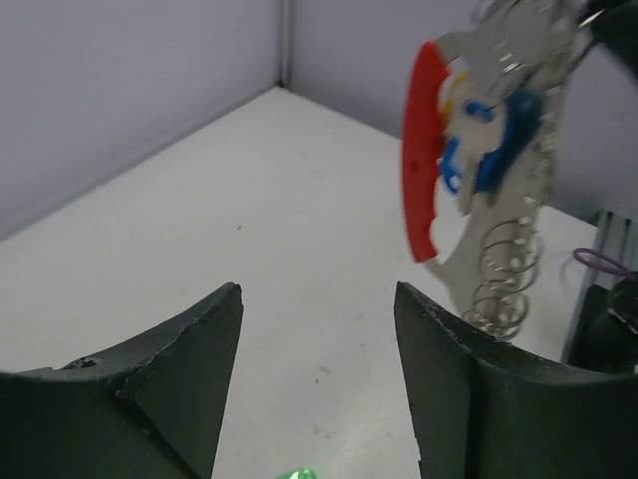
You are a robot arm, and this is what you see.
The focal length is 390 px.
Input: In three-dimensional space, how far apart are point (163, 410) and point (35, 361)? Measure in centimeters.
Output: 47.5 centimeters.
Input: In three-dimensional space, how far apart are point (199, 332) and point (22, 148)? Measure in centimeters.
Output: 60.3 centimeters.
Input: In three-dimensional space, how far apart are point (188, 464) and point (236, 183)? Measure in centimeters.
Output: 60.4 centimeters.
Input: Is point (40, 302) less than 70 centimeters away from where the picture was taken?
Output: Yes.
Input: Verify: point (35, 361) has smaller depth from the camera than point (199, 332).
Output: No.
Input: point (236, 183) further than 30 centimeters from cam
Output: Yes.
